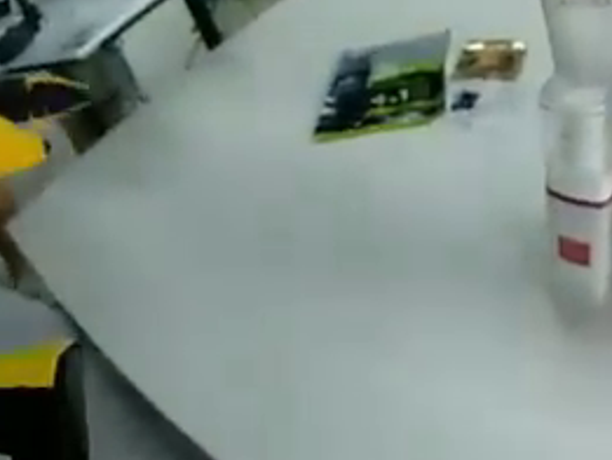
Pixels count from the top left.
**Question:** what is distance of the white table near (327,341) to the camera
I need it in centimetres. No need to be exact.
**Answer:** 27 centimetres

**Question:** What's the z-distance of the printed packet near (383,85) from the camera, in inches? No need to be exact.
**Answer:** 17 inches

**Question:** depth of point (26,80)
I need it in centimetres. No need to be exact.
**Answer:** 27 centimetres

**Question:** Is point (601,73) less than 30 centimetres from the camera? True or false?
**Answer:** True

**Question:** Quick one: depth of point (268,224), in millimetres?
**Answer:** 360 millimetres

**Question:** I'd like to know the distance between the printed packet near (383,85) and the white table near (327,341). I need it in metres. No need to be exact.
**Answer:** 0.26 metres

